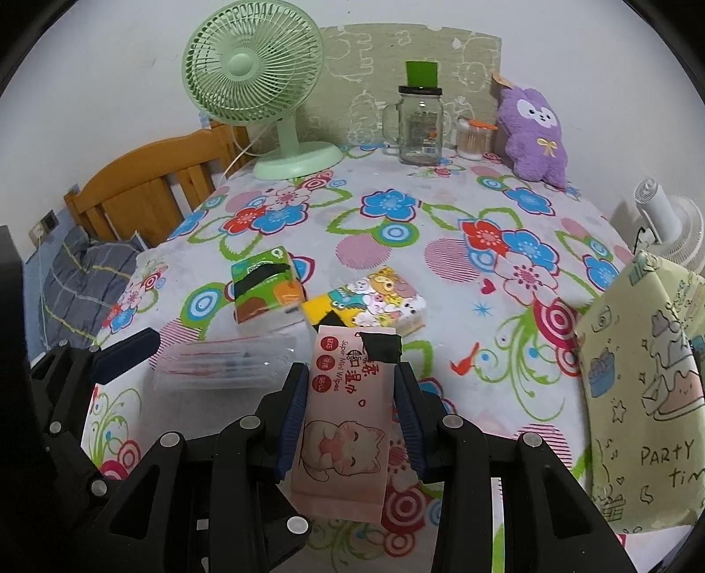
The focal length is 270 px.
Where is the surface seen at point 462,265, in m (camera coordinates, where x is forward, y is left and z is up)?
(0.229, -0.101, 0.033)

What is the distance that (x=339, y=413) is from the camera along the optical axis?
0.11 m

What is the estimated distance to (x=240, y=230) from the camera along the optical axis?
0.31 meters

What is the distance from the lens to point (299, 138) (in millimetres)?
515

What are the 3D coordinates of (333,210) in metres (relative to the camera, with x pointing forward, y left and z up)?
(0.313, 0.020, 0.109)

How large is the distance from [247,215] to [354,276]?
0.20 metres

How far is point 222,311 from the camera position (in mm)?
219

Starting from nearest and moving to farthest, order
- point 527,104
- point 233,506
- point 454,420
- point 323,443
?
point 233,506 → point 454,420 → point 323,443 → point 527,104

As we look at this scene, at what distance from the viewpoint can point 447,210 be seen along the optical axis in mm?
296

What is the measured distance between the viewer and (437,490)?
4.57 inches

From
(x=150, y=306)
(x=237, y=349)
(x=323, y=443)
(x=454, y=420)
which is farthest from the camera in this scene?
(x=150, y=306)

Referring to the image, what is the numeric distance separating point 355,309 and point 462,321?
0.08m

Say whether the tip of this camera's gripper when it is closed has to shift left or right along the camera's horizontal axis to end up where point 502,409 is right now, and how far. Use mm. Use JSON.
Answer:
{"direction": "right", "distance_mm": 94}

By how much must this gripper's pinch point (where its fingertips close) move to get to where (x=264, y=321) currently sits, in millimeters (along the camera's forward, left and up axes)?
(60, 63, 23)

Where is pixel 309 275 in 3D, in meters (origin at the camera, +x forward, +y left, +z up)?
(0.238, 0.036, 0.023)

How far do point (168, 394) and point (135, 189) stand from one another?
786mm

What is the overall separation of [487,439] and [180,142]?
0.76m

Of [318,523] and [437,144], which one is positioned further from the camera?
[437,144]

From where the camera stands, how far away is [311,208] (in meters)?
0.32

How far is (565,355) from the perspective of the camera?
0.515 feet

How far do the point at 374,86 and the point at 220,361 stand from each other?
548mm

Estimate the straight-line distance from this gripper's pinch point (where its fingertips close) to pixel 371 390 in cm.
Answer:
1.9

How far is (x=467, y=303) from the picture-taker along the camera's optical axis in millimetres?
201

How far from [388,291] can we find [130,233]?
1005 millimetres

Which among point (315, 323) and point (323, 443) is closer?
point (323, 443)

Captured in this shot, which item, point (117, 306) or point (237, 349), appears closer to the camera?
point (237, 349)

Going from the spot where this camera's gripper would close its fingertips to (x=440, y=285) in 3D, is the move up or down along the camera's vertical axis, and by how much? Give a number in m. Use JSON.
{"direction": "up", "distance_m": 0.050}
